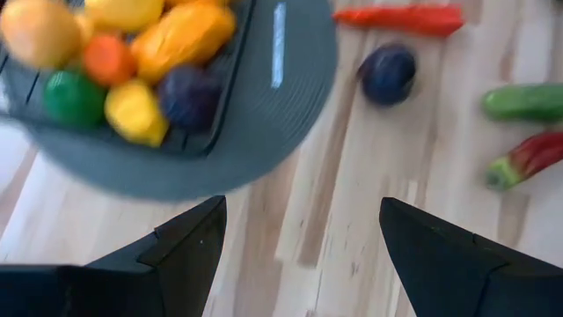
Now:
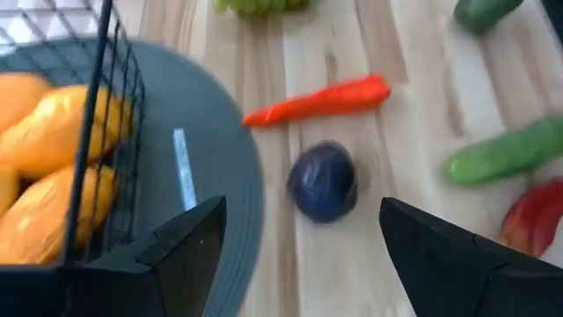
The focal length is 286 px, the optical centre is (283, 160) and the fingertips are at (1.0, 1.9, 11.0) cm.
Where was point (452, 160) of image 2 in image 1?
[491, 93]
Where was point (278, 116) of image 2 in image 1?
[364, 18]
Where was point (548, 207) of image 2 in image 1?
[552, 148]
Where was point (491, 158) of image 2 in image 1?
[523, 98]
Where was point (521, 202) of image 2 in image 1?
[531, 138]
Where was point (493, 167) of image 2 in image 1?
[521, 105]
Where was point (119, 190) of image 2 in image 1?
[237, 29]
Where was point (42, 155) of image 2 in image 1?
out of view
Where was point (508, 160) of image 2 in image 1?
[535, 104]
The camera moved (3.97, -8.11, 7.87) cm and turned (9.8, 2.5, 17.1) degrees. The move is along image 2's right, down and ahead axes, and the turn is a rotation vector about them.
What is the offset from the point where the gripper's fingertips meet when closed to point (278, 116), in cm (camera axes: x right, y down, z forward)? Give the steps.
Match in image 1: (364, 18)
Lens distortion: small
Corrected for the turn = (364, 18) rotated by (-9.8, -2.5, -17.1) degrees = (311, 61)
Disparity in y = 61 - 116 = -55 px
Pixels from centre = 61 - 160 = -99 px
Depth = (focal length · move down - pixels from centre · move ahead) / disparity = (286 · (-8.11) - (-99) · 7.87) / (-55) = (-2319.46 - (-779.13)) / (-55) = -1540.33 / (-55) = 28.0 cm
Right of the camera = (x - centre x) · depth / focal length = (278 - 283) · 28.0 / 286 = -0.5 cm
Down from the camera = (y - centre y) · depth / focal length = (116 - 160) · 28.0 / 286 = -4.3 cm
Offset = (right, down, depth) - fingertips = (-0.5, -4.3, 28.0) - (1.0, 1.9, 11.0) = (-1.5, -6.2, 17.0) cm
Between the fingers? no
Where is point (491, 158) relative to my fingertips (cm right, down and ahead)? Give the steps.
Match in image 1: (523, 98)
Lens distortion: small
Corrected for the turn = (523, 98) rotated by (-9.8, -2.5, -17.1) degrees = (474, 88)
Disparity in y = 88 - 158 = -70 px
Pixels from centre = 88 - 160 = -72 px
Depth = (focal length · move down - pixels from centre · move ahead) / disparity = (286 · (-8.11) - (-72) · 7.87) / (-70) = (-2319.46 - (-566.64)) / (-70) = -1752.82 / (-70) = 25.0 cm
Right of the camera ≈ 18.4 cm
Down from the camera ≈ -0.2 cm
Offset = (right, down, depth) - fingertips = (18.4, -0.2, 25.0) - (1.0, 1.9, 11.0) = (17.4, -2.1, 14.0) cm
Between the fingers? no
